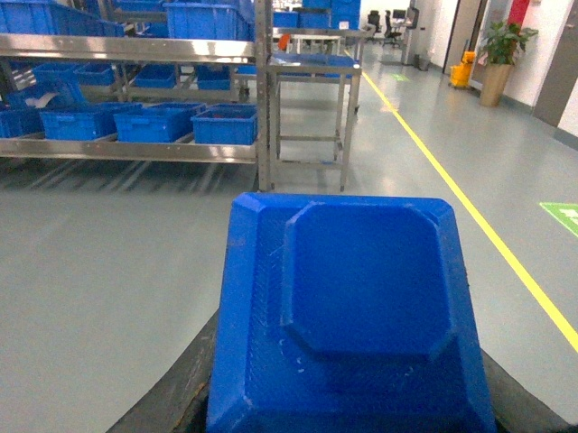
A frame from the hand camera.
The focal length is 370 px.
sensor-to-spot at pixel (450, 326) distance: 6 centimetres
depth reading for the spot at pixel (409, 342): 6 centimetres
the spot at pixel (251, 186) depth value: 248 centimetres
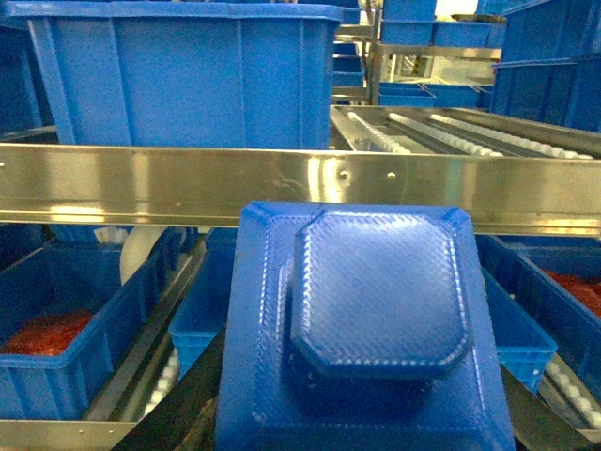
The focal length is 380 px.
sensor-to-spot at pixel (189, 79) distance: 41 centimetres
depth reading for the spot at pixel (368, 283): 6 centimetres
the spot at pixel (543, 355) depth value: 74 centimetres
